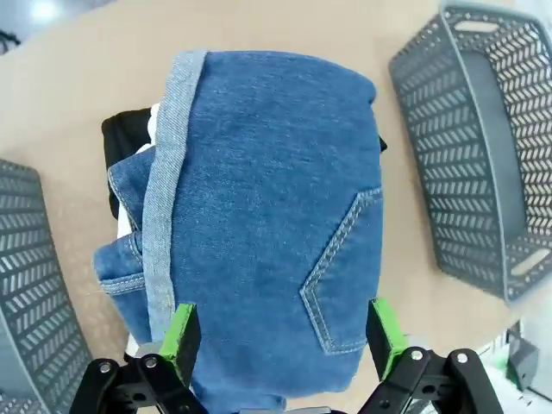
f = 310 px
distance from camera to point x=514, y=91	33.7 centimeters
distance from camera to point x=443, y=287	35.8 centimeters
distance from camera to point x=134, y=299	19.3 centimeters
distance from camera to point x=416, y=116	31.5 centimeters
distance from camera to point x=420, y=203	34.6 centimeters
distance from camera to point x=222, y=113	15.2 centimeters
